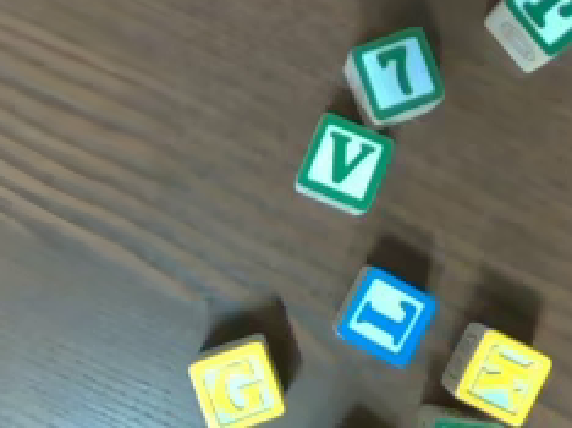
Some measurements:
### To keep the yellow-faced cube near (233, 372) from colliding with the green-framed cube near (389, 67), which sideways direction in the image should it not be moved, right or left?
Right.

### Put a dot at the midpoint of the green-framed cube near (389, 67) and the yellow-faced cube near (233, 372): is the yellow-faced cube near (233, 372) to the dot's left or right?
Left.

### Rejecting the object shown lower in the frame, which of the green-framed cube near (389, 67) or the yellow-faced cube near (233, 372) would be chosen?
The green-framed cube.

